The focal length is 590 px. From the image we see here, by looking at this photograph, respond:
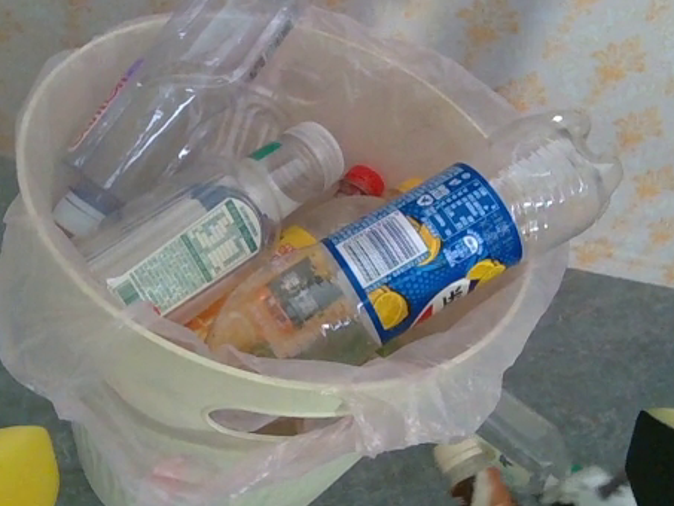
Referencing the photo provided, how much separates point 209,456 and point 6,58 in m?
0.461

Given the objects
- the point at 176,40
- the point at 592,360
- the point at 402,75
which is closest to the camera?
the point at 176,40

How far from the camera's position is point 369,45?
378mm

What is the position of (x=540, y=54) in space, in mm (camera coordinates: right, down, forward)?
(193, -188, 546)

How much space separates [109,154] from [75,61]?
0.049 m

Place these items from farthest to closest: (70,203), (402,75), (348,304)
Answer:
(402,75), (70,203), (348,304)

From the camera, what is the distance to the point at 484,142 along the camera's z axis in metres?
0.356

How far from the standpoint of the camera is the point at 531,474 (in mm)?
517

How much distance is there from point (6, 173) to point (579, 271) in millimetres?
703

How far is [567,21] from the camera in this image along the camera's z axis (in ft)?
1.710

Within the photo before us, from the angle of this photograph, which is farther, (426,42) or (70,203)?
(426,42)

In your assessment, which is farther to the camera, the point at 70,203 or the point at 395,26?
the point at 395,26

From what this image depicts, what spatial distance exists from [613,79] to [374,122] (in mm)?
306

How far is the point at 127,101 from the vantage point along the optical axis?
1.021ft

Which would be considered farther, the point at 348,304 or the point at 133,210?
the point at 133,210

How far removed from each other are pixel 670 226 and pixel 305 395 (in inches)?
26.84

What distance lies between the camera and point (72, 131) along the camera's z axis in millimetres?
304

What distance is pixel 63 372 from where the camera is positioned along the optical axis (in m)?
0.231

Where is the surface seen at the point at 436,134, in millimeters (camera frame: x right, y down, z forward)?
(66, -78, 383)

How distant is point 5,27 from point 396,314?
46.8cm

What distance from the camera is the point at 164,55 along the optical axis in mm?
324

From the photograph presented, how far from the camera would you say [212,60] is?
1.083 feet

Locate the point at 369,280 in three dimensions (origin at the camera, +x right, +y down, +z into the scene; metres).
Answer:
(0.014, 0.011, 0.250)
